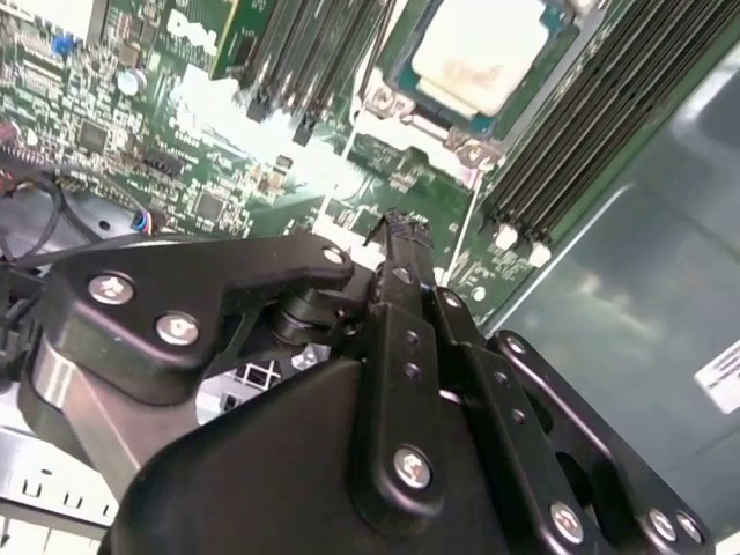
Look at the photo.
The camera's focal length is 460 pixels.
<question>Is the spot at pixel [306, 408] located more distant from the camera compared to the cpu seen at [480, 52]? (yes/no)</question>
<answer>no</answer>
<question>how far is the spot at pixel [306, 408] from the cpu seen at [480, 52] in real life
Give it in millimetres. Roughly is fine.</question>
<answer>161</answer>
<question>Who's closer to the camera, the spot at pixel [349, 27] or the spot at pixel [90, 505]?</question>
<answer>spot at pixel [349, 27]</answer>
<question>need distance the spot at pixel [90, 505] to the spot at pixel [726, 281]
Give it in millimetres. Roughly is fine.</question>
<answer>288</answer>
